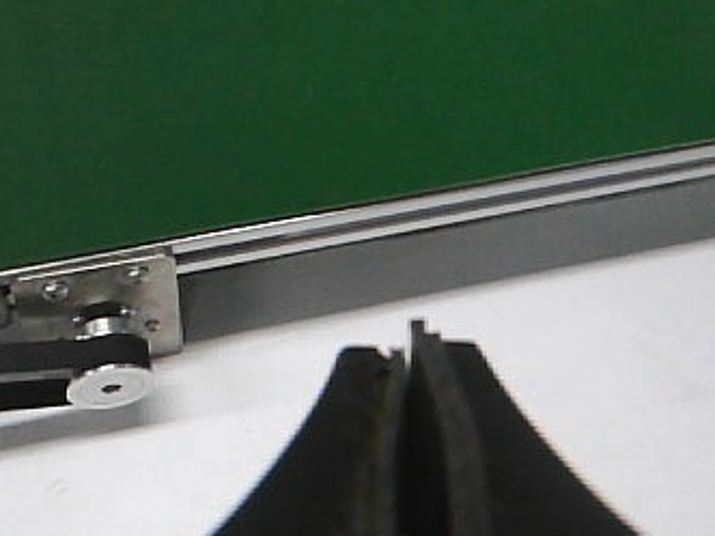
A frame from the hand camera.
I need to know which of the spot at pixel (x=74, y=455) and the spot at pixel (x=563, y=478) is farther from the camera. the spot at pixel (x=74, y=455)
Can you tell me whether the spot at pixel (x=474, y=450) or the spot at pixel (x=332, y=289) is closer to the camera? the spot at pixel (x=474, y=450)
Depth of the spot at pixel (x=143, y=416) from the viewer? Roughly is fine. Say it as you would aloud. fifteen inches
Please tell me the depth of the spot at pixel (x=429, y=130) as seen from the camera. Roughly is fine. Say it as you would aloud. fourteen inches
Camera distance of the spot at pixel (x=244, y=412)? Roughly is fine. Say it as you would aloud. fifteen inches
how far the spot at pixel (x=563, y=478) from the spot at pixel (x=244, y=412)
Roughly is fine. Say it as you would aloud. twelve inches
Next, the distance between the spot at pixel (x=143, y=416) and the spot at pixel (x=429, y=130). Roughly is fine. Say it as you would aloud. six inches
